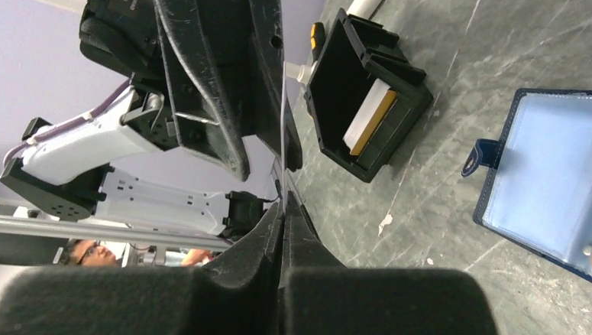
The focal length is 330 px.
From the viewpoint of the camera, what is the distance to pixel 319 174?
59.7cm

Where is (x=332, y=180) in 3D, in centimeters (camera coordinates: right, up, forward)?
(5.9, -2.0, 53.8)

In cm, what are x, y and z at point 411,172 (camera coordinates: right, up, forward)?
(12.2, -0.5, 35.0)

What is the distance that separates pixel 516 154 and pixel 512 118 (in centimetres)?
3.4

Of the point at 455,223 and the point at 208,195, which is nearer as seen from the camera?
the point at 455,223

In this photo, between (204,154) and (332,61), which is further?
(332,61)

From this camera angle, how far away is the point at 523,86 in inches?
9.50

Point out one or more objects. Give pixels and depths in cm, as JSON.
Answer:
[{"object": "orange card", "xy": [375, 122], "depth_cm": 33.9}]

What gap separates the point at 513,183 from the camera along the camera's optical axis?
0.219 m

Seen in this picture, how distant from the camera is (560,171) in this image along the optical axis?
0.641 ft

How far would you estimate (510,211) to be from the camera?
21.7cm

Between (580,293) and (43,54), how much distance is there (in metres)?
0.883

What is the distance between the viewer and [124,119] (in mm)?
333

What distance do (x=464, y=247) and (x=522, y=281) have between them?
0.052 metres

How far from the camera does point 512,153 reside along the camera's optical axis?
226mm

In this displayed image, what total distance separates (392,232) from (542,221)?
17.4 centimetres

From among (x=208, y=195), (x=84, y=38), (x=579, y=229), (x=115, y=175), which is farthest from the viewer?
(x=208, y=195)

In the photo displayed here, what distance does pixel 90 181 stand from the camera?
0.467 m
